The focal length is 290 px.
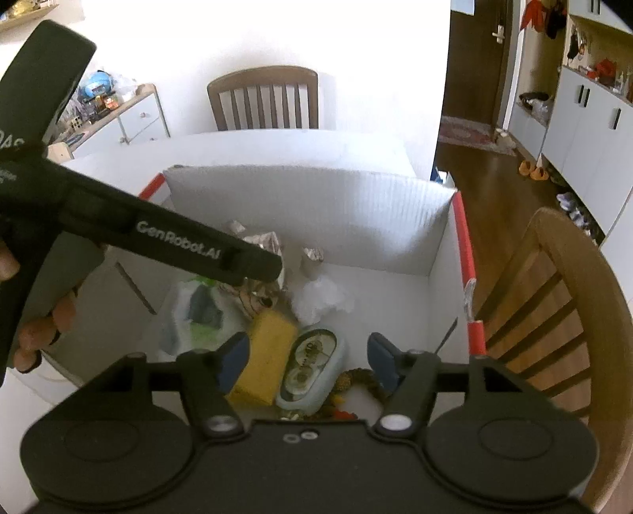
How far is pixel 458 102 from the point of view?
7.159 ft

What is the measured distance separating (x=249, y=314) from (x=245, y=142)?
402 mm

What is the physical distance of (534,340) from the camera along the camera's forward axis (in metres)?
0.374

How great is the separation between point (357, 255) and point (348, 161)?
0.745 ft

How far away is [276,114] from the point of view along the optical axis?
111.7 cm

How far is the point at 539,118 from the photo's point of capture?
5.262 ft

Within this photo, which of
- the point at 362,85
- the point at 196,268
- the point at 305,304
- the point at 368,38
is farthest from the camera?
the point at 362,85

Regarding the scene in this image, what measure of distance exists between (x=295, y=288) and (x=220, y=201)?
11.2cm

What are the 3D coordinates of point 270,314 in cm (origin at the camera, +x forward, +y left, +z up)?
(22.9, 3.2, -3.4)

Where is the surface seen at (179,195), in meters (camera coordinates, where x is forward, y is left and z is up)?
(0.277, 0.136, 0.078)

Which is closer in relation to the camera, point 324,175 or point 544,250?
point 324,175

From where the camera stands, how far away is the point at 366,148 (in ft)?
1.560

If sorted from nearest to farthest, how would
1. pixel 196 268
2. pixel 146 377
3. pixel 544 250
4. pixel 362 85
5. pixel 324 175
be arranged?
pixel 146 377
pixel 196 268
pixel 324 175
pixel 544 250
pixel 362 85

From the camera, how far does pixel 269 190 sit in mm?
254

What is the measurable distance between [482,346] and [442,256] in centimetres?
12.2

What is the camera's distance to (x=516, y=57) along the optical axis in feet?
5.207

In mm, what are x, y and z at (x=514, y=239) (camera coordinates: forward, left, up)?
(1359, -1141, 177)

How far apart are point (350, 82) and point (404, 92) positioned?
227 millimetres

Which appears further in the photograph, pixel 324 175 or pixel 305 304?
pixel 305 304

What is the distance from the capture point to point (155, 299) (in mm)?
274

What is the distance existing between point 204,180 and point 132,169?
403 millimetres

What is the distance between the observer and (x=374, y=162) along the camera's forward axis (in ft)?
1.461

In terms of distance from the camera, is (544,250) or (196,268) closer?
(196,268)
